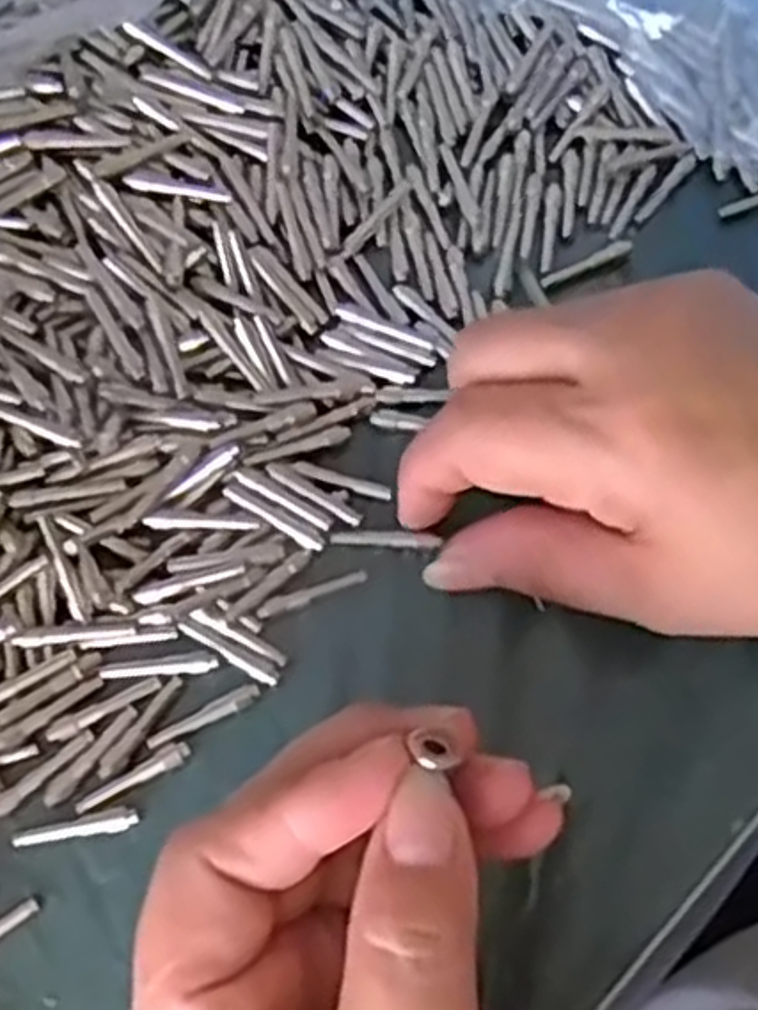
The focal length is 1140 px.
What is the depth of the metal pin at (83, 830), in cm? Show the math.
Edge pixels: (13, 846), (138, 815)
Real span ≈ 3.1 cm
Span in the image = sqrt((138 - 13)^2 + (846 - 815)^2) = 129 px
Distance from the camera = focal length * real span / span in the image = 1140 * 3.1 / 129 = 27.4 cm
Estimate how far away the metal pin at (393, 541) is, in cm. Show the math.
Edge pixels: (331, 536), (442, 542)
Real span ≈ 2.9 cm
Span in the image = sqrt((442 - 331)^2 + (542 - 536)^2) = 111 px
Distance from the camera = focal length * real span / span in the image = 1140 * 2.9 / 111 = 29.8 cm
